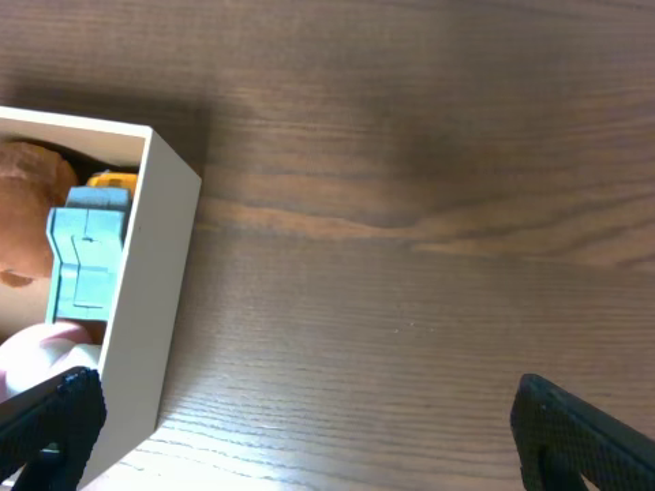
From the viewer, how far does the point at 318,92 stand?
13.23 inches

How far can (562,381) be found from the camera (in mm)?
311

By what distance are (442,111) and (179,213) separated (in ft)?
0.674

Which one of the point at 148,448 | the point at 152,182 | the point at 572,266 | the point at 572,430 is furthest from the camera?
the point at 572,266

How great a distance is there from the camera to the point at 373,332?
0.314 metres

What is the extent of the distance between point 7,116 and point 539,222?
1.129 ft

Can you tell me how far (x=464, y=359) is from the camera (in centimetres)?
31.2

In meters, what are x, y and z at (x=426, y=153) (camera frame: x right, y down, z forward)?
(0.072, -0.068, 0.331)

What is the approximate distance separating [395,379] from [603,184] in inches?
8.11

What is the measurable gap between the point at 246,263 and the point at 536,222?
0.691 ft

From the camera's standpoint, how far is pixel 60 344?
10.11 inches

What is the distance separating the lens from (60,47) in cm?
33.7

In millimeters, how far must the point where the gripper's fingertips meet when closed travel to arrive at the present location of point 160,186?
187

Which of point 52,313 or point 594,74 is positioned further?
point 594,74

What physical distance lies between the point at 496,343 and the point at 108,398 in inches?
9.74

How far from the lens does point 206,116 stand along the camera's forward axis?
332 mm

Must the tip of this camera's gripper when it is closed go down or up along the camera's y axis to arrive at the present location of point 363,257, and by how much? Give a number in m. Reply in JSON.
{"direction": "up", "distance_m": 0.026}

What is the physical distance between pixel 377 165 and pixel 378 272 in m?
0.078

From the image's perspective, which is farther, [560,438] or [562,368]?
[562,368]

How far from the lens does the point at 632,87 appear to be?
1.112 feet

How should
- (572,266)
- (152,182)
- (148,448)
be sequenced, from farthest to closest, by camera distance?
(572,266)
(148,448)
(152,182)

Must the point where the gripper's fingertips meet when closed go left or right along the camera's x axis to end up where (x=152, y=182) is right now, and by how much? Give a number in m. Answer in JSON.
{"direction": "left", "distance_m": 0.089}

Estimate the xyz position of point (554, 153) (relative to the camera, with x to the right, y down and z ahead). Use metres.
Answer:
(0.165, -0.067, 0.332)

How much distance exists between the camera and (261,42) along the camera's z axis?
34.0cm

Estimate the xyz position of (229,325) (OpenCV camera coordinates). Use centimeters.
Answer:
(-7.0, 5.7, 31.3)

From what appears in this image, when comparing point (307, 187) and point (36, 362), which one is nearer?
point (36, 362)

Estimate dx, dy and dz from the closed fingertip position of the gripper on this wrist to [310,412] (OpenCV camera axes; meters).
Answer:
(-0.006, 0.081, 0.211)
